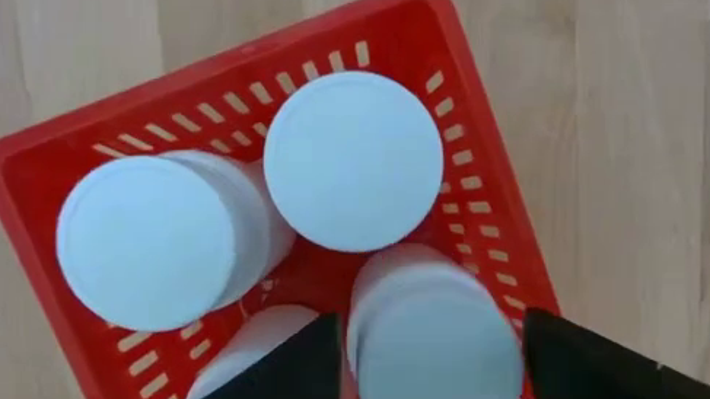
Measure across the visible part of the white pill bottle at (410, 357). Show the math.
Real size ≈ 3.2 cm
Edges: (357, 385), (502, 312)
Size in pixels = sqrt((502 - 357)^2 + (385 - 312)^2) = 162 px
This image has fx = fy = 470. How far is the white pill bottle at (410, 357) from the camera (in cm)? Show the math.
Depth = focal length * real size / size in pixels = 470 * 3.2 / 162 = 9.3 cm
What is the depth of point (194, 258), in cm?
9.9
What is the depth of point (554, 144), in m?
0.179
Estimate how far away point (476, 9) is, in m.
0.173
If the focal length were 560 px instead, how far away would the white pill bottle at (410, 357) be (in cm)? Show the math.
Depth = focal length * real size / size in pixels = 560 * 3.2 / 162 = 11.1 cm
